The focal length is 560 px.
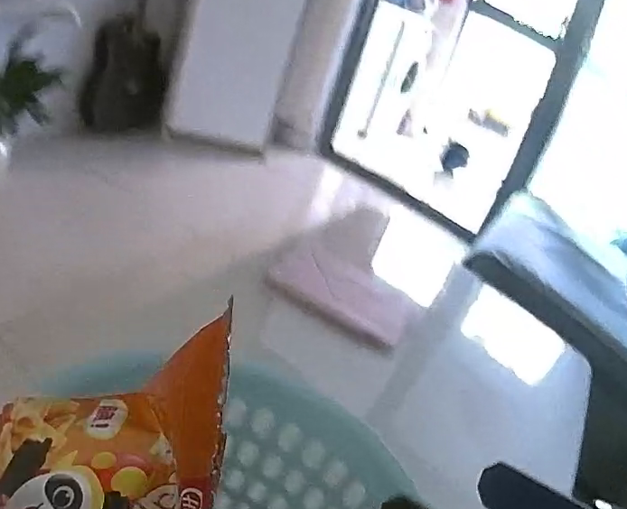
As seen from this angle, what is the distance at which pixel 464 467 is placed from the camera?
72.4 centimetres

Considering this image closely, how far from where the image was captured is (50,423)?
0.130 m

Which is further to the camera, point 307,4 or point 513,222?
point 307,4

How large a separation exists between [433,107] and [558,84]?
4.876ft

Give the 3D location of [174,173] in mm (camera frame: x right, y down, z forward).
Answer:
(-523, -322, 2113)

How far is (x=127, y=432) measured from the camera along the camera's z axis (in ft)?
0.395

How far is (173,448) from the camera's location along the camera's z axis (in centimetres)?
11.2

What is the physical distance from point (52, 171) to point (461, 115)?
261.8 cm

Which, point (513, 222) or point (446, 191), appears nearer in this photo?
point (513, 222)

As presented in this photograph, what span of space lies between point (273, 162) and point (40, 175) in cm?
110.1

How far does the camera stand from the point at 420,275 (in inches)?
46.18

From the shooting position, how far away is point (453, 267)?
1.291m

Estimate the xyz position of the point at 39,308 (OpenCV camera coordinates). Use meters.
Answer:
(-0.654, 0.116, 1.221)

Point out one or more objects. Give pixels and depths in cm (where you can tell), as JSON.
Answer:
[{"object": "pale teal perforated basket", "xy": [303, 458], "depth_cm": 35.8}, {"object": "orange snack bag", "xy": [86, 504]}]

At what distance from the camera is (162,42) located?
2.326 meters

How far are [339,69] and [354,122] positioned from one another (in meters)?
0.508

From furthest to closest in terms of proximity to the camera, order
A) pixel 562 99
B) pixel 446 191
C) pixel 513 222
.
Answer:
pixel 446 191
pixel 562 99
pixel 513 222

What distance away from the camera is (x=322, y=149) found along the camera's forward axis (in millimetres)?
2924
